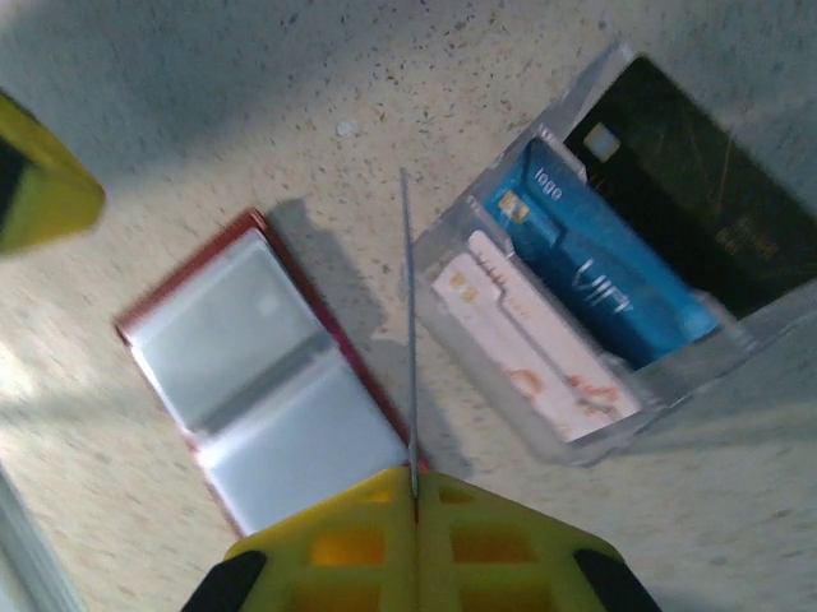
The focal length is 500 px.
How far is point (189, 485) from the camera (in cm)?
26.3
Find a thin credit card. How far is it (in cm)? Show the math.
Location: (735, 236)
Opposite edges: (597, 102), (791, 289)
Size in pixels = sqrt((791 - 597)^2 + (289 - 102)^2) = 269 px
True size: about 8.3 cm
Distance = focal length * true size / size in pixels = 500 * 8.3 / 269 = 15.4 cm
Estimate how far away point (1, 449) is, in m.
0.292
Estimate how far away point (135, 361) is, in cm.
26.2
